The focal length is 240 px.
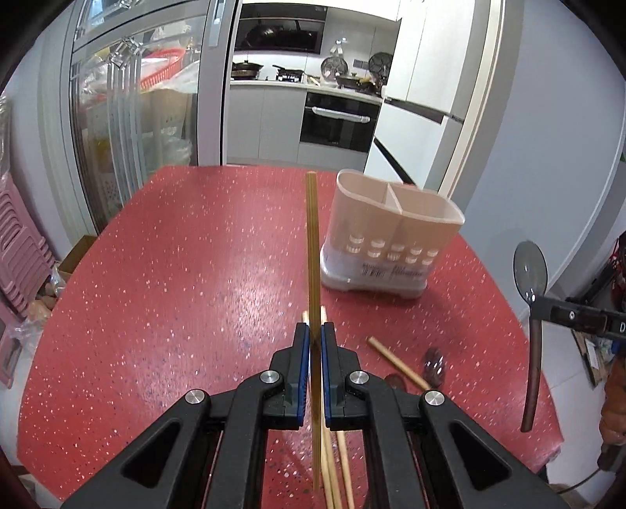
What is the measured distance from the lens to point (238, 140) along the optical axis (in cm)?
182.6

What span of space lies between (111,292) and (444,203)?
0.47m

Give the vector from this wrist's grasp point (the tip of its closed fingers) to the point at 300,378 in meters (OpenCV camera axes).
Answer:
(-0.005, 0.005, -0.049)

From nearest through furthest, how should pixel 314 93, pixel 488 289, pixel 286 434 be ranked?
pixel 286 434, pixel 488 289, pixel 314 93

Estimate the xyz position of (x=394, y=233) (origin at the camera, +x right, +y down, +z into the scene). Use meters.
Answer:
(0.084, -0.037, 0.250)

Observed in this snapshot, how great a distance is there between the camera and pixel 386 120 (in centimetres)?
113.5

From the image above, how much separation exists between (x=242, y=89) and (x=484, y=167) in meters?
1.88

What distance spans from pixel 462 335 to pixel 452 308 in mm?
50

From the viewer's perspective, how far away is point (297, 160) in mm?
1957

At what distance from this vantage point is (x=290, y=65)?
1711mm

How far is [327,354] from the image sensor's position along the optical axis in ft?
0.30

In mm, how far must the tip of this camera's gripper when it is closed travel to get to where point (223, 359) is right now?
143

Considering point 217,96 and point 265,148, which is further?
point 265,148

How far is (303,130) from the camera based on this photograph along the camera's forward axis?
5.796ft

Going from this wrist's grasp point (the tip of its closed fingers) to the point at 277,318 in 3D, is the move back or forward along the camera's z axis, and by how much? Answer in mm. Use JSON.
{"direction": "forward", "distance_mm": 140}

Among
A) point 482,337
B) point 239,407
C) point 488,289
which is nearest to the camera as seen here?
point 239,407

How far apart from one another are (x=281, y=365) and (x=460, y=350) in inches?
11.09

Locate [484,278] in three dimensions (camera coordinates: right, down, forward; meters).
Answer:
(0.331, 0.021, 0.390)

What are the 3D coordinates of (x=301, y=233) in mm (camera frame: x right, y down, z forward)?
(-23, -56, 396)

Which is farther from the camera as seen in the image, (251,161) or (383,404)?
(251,161)

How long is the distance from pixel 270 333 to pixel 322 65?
2.47 m

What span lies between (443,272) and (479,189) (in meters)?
0.35

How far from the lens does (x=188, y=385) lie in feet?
0.63

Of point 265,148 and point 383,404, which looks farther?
point 265,148

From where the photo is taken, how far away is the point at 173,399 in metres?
0.18

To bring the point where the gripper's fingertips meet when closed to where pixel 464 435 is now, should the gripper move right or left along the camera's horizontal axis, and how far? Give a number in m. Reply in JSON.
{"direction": "right", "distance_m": 0.044}

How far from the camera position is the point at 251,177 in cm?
53.7
